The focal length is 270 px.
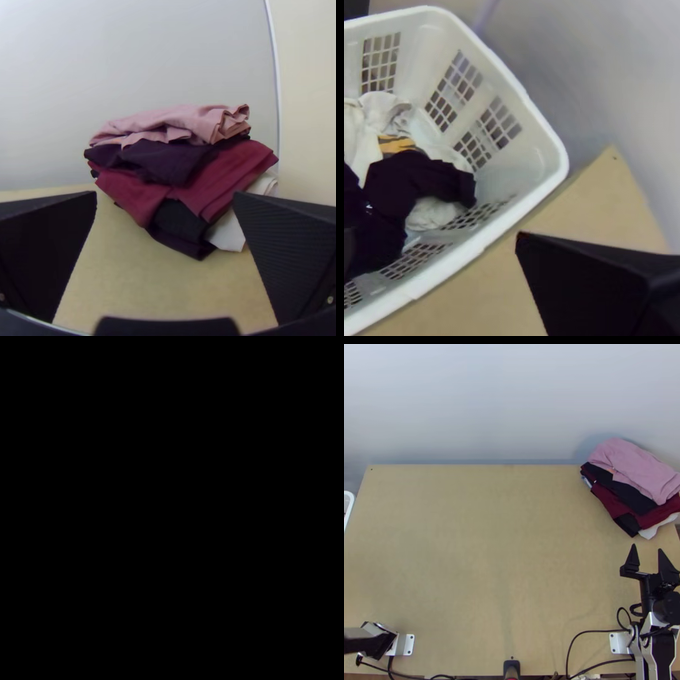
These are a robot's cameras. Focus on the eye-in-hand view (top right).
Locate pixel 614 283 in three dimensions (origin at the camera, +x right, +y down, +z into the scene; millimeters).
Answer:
(28, 28, 62)

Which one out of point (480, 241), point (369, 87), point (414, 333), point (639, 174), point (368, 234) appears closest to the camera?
point (414, 333)

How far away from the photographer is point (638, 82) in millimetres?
487

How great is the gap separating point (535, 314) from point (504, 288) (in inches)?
2.29

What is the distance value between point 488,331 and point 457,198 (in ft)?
0.937

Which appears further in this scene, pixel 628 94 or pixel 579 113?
pixel 579 113

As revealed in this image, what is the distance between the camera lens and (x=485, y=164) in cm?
56.6

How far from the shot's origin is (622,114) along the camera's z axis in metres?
0.544

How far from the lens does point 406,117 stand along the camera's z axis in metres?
0.591

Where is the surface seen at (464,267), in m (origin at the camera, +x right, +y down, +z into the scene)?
(-0.050, 0.114, 0.298)

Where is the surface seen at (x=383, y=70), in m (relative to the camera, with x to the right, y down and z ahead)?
(-0.256, -0.207, 0.496)

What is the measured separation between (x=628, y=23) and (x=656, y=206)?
0.383m

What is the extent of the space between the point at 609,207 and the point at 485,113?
0.290m

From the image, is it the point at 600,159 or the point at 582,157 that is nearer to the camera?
the point at 600,159

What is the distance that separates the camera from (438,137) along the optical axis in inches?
24.33

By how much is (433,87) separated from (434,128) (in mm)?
102

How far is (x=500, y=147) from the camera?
52.9 cm

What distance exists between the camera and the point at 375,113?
1.714 ft

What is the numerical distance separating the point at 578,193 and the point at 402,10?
0.448m

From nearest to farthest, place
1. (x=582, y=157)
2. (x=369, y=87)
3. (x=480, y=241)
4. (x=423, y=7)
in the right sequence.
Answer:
(x=480, y=241) < (x=423, y=7) < (x=369, y=87) < (x=582, y=157)

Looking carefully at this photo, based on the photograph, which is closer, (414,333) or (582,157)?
(414,333)

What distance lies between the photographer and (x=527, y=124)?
1.554 ft

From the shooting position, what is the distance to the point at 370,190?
1.444ft
